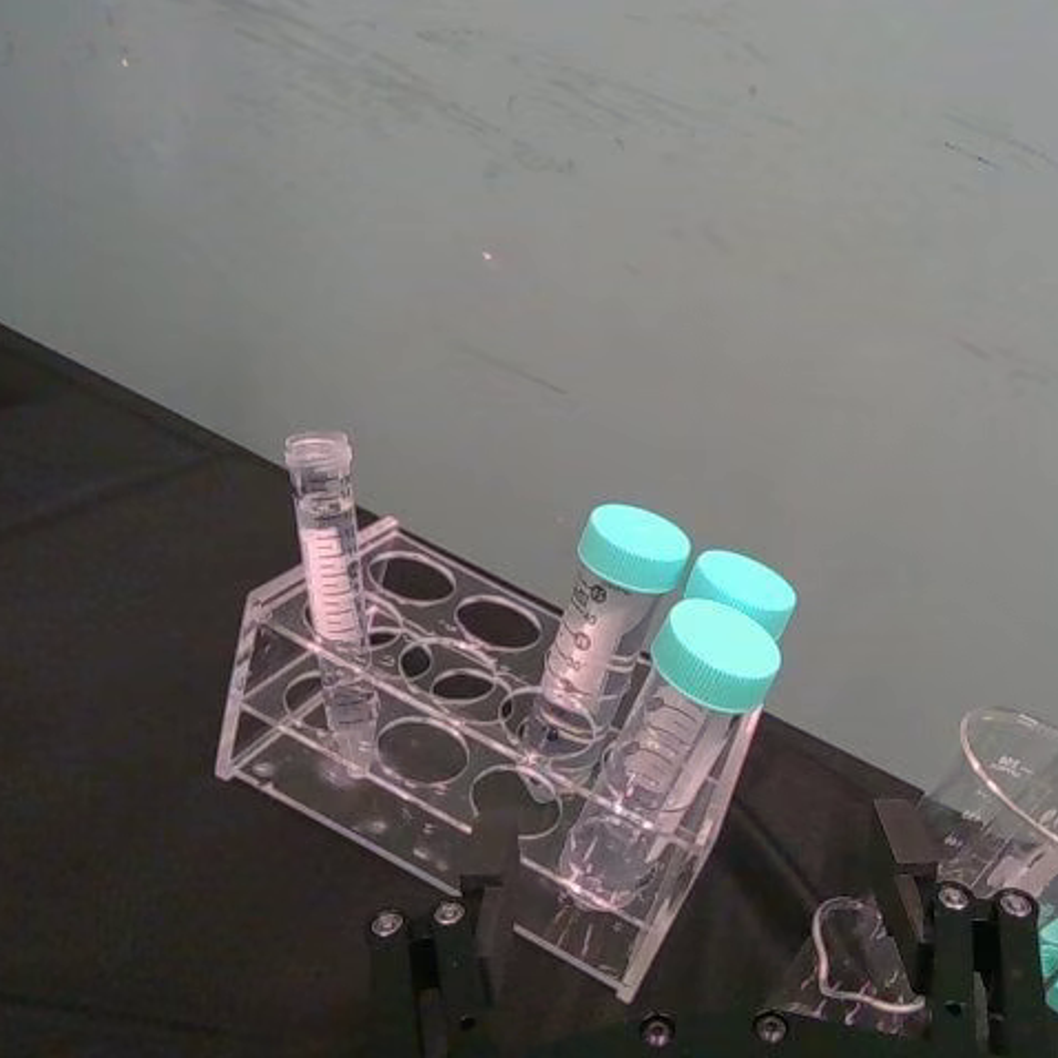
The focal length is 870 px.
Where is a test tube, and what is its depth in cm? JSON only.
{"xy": [317, 454], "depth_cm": 24.8}
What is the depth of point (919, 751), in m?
0.808
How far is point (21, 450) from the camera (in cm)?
39.5
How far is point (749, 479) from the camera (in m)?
0.761
